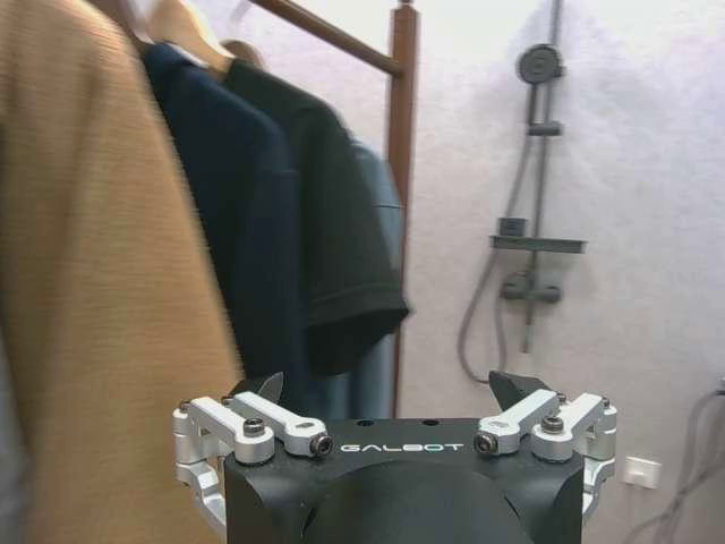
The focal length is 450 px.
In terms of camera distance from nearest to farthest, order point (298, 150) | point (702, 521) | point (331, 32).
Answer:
point (298, 150) < point (331, 32) < point (702, 521)

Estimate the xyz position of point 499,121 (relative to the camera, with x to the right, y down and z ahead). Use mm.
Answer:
(453, -532, 1505)

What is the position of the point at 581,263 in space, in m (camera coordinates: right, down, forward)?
(0.711, -0.052, 1.461)

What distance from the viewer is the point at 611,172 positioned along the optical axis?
1414mm

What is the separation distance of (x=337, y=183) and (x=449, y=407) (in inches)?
56.47

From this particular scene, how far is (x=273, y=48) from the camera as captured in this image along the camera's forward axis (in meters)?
1.74

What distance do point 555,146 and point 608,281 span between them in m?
0.47

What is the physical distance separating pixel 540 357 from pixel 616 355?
0.23 meters

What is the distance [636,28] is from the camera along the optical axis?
1363mm

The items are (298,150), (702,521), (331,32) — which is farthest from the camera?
(702,521)

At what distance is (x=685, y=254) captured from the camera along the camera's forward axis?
1368 mm

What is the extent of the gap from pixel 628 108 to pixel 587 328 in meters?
0.71

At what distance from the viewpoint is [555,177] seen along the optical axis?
1465 mm

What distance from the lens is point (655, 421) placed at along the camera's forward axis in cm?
142.7

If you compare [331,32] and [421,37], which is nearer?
[331,32]

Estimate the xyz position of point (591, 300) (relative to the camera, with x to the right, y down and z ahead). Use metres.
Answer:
(0.744, 0.071, 1.459)

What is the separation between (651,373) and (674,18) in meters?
1.09

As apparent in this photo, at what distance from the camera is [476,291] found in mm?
1568

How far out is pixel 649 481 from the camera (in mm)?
1437

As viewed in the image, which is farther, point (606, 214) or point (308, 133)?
point (606, 214)

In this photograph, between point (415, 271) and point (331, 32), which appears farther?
point (415, 271)

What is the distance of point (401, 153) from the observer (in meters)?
0.79

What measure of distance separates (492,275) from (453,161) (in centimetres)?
42.1
